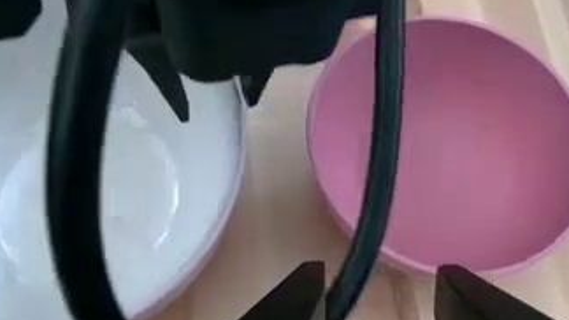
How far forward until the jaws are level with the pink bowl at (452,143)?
25.9 centimetres.
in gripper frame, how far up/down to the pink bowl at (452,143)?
Down 4.0 centimetres.
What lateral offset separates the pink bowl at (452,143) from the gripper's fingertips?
Right 6.8 centimetres.
